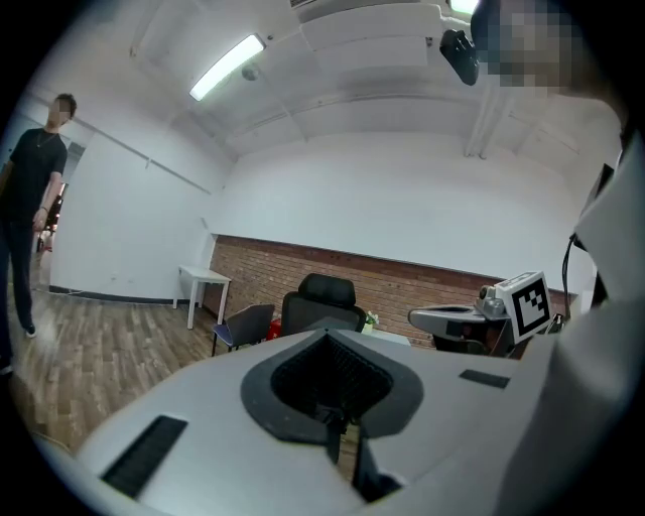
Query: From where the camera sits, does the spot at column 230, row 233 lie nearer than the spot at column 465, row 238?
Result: Nope
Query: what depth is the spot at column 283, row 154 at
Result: I'd say 2.04 metres.
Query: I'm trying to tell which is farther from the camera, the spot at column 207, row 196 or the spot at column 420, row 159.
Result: The spot at column 207, row 196 is the farther one.
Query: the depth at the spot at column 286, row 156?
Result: The depth is 2.00 metres.
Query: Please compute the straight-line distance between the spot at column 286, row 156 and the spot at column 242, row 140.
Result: Best guess: 1.03 metres.
